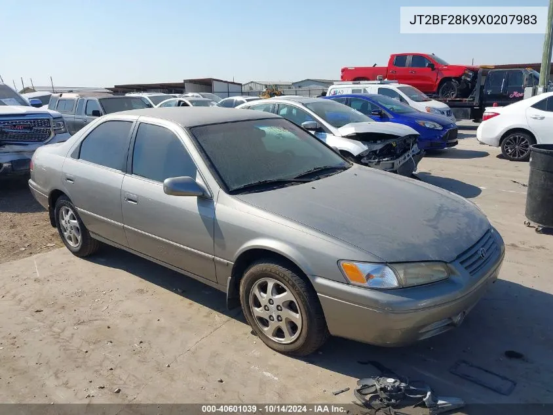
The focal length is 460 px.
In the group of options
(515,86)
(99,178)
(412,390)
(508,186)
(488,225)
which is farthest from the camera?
(515,86)

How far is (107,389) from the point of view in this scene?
299cm

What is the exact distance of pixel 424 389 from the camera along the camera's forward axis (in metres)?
2.77

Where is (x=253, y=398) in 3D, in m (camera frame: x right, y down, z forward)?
(-0.14, 1.19, 2.86)

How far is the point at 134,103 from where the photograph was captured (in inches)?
494

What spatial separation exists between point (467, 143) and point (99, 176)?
38.7 feet

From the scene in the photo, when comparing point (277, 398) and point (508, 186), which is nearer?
point (277, 398)

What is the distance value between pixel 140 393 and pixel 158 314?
3.34 ft

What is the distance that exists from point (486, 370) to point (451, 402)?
19.9 inches

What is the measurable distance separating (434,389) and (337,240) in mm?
1104

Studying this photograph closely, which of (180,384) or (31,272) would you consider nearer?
(180,384)

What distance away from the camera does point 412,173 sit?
26.0 feet

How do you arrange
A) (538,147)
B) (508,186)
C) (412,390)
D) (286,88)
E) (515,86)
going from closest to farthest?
1. (412,390)
2. (538,147)
3. (508,186)
4. (515,86)
5. (286,88)

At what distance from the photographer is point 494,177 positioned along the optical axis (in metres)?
8.60

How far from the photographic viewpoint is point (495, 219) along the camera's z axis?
19.9 ft

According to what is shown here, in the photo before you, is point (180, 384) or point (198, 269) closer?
point (180, 384)

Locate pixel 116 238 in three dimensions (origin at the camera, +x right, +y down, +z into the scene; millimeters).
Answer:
(-1517, 299, 4376)

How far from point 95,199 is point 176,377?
2.11 m

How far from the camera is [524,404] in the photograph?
2724 mm

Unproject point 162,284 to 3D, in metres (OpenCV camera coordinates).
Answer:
(-1.11, 0.74, 4.47)

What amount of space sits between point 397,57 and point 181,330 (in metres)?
18.7

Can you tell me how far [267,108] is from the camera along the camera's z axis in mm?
8523

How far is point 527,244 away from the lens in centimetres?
518
